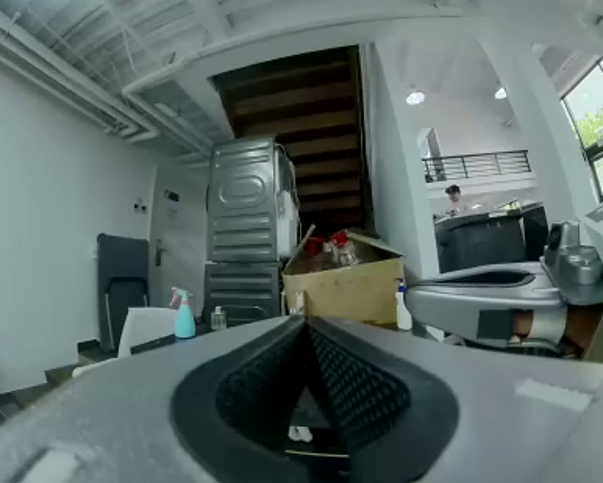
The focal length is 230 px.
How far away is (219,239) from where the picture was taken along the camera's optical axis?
4.781 feet

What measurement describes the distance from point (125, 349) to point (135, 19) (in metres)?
2.274

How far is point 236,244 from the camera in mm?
1434

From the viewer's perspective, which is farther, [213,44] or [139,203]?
[139,203]

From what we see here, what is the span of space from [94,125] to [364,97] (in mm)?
2734

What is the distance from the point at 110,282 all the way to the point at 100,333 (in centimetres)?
48.7

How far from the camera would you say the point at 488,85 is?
1920 mm

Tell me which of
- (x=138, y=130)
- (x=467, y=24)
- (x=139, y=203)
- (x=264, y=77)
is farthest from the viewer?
(x=139, y=203)

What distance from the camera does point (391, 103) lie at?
1286 mm

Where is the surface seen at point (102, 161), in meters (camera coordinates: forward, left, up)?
(1.906, 2.064, 0.751)

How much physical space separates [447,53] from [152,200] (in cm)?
366.7

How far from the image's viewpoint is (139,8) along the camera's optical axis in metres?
0.976

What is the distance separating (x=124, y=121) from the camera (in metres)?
1.818

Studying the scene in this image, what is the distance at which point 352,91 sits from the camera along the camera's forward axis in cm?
176.3

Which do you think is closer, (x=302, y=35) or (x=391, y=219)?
(x=302, y=35)

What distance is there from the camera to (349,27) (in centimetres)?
117.9

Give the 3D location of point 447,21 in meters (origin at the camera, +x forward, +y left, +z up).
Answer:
(1.042, -1.034, 1.477)

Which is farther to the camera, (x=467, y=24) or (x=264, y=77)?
(x=264, y=77)

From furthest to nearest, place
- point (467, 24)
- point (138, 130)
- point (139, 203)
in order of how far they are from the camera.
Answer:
point (139, 203), point (138, 130), point (467, 24)

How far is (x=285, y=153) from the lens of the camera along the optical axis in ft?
5.296

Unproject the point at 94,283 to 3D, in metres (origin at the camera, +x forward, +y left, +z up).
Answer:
(1.870, 1.986, -0.477)

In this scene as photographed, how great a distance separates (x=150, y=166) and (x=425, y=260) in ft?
10.235

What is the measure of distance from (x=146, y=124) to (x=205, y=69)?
0.955 m
